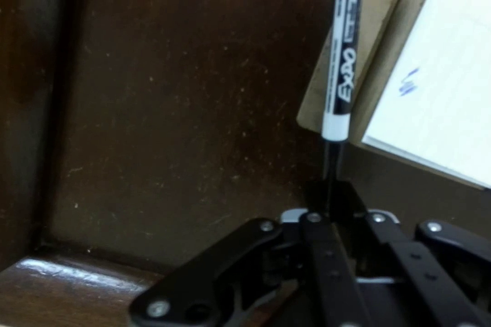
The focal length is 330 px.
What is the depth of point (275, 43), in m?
0.159
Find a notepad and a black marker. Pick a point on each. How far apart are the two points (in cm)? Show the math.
Notepad: at (462, 90), depth ~ 14.6 cm
Black marker: at (342, 76), depth ~ 13.3 cm
Offset across the image ~ 5.6 cm
Depth offset = 14.6 - 13.3 = 1.3 cm
Distance = sqrt(offset across the image**2 + depth offset**2) = sqrt(5.6**2 + 1.3**2) = 5.7 cm
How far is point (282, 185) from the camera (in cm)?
18.1
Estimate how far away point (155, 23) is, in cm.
15.6
